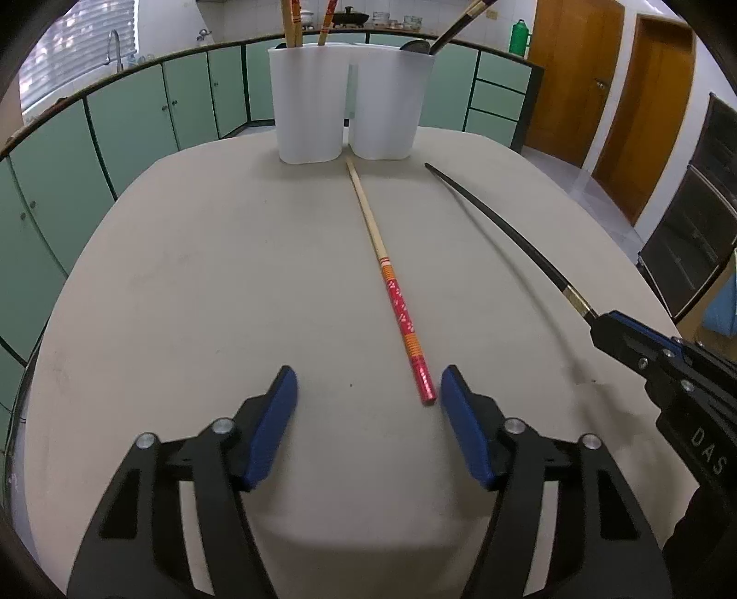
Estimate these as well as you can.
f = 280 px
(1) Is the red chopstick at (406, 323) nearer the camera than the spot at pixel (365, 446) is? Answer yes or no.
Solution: No
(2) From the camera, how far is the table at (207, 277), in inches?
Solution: Around 6.0 in.
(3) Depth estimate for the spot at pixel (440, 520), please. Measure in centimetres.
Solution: Close to 8.4 cm.
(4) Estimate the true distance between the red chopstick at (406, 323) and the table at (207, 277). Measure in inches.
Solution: It comes to 4.8 in.
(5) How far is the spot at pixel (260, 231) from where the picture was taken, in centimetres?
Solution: Looks like 18.1 cm.
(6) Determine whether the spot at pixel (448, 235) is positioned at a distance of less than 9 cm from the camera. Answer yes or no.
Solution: No
